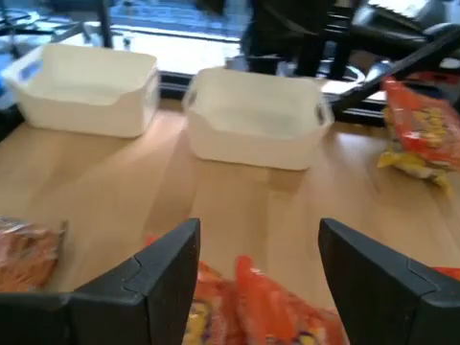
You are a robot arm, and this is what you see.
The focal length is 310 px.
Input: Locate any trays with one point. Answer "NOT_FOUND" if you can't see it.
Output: (256, 115)
